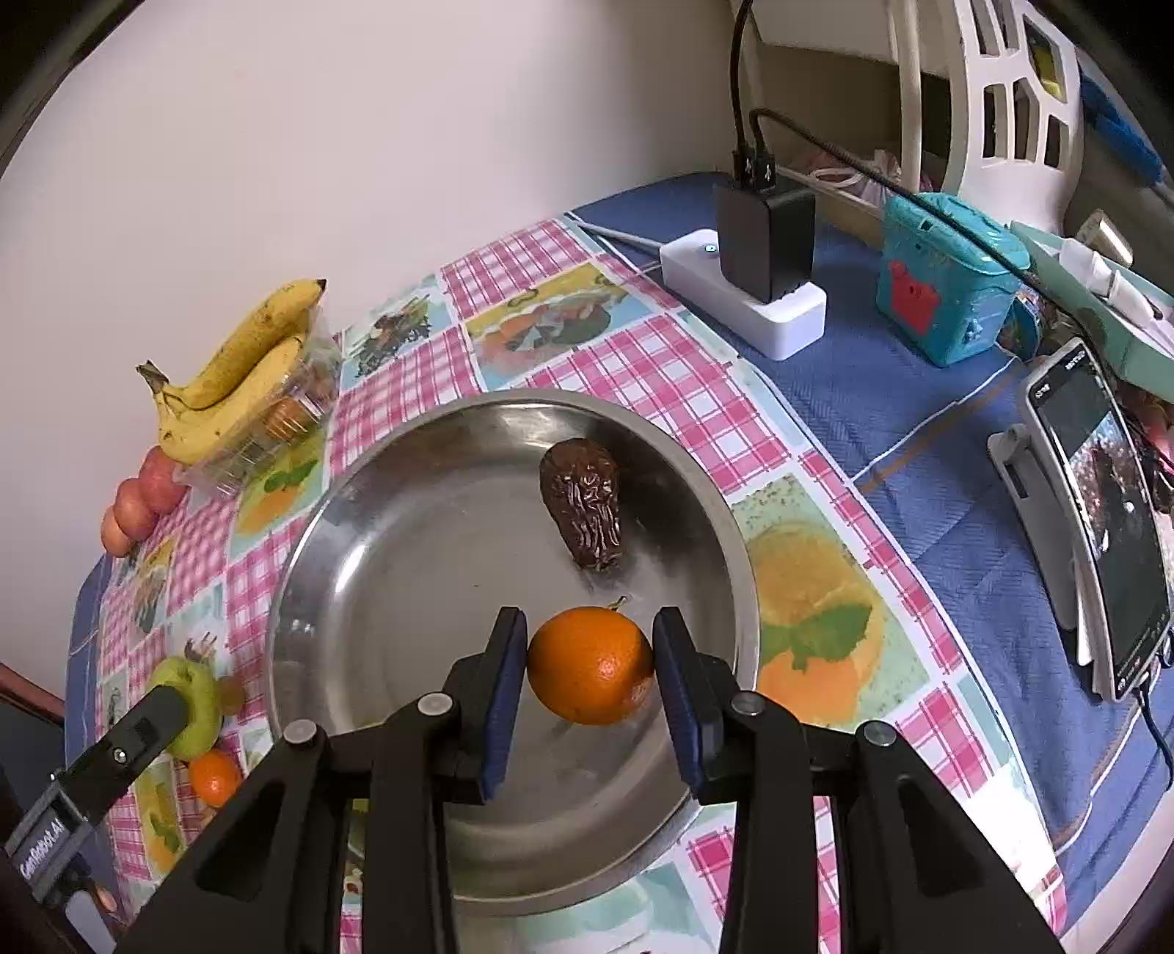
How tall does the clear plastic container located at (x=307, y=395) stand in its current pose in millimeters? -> 37 millimeters
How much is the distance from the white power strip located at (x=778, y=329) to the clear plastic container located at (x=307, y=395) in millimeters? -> 345 millimeters
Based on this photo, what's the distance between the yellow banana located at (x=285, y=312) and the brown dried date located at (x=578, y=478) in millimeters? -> 297 millimeters
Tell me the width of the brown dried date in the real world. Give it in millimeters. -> 31 millimeters
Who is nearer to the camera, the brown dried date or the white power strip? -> The brown dried date
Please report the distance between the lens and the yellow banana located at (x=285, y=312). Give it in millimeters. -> 282 millimeters
